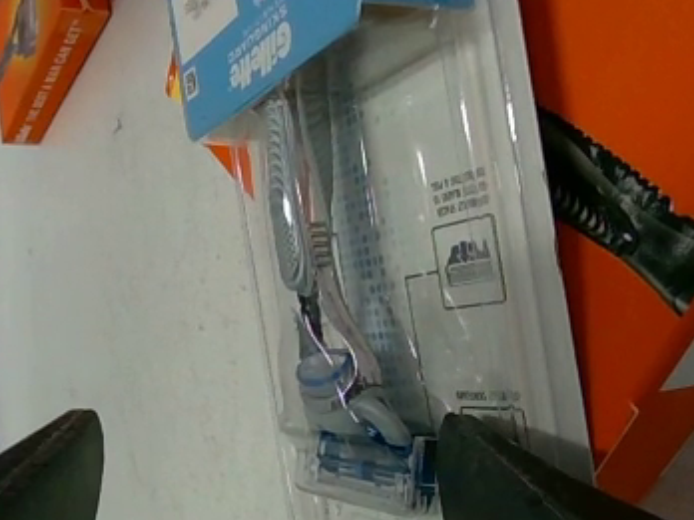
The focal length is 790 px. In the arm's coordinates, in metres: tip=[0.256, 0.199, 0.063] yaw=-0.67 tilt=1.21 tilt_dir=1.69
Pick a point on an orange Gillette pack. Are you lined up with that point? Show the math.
Orange Gillette pack: pixel (50, 2)
Spot straight below the gripper: (344, 404)
Gap right in the picture ≈ -0.288 m
Gap up in the picture ≈ 0.142 m
Picture right, in the arm's axes = (cos(yaw), sin(yaw)) = (cos(-0.67), sin(-0.67)) = (0.784, -0.621)
Picture up, in the arm's axes = (-sin(yaw), cos(yaw)) = (0.621, 0.784)
Move = gap right * picture right + gap up * picture up = -0.288 * (0.784, -0.621) + 0.142 * (0.621, 0.784) = (-0.138, 0.290) m
Goal = tip + move = (0.256, 0.199) + (-0.138, 0.290) = (0.118, 0.489) m
Distance to move = sqrt((-0.138)^2 + 0.290^2) = 0.321 m
Lined up (within 0.02 m)? 0.321 >= 0.02, so no
